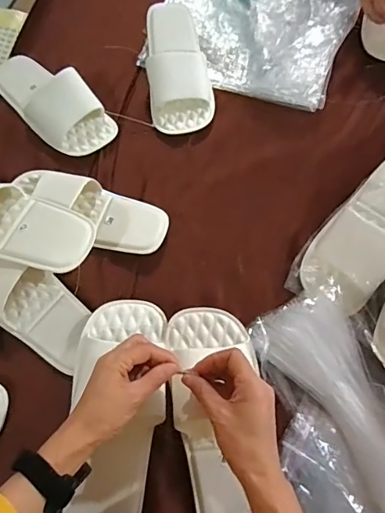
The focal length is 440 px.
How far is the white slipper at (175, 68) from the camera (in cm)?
70.2
